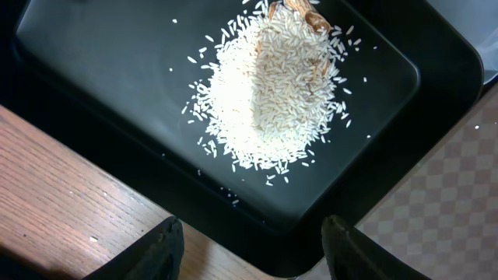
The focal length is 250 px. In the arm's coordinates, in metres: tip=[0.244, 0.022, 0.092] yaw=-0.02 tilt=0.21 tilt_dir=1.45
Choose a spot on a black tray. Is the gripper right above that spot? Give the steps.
Black tray: at (97, 50)
Going straight down, the gripper lands at: (247, 152)
Offset right in the picture ≈ -0.105 m
Offset up in the picture ≈ 0.074 m
Picture right, in the arm's axes = (cos(yaw), sin(yaw)) = (cos(-0.02), sin(-0.02)) = (1.000, -0.020)
Picture up, in the arm's axes = (-sin(yaw), cos(yaw)) = (0.020, 1.000)
Move = offset right × picture right + offset up × picture up = -0.105 × (1.000, -0.020) + 0.074 × (0.020, 1.000) = (-0.104, 0.076) m
New position = tip + move = (0.244, 0.022) + (-0.104, 0.076) = (0.140, 0.098) m
Length of the move = √((-0.104)² + 0.076²) = 0.129 m
Lined up (within 0.02 m)? 0.129 ≥ 0.02, so no
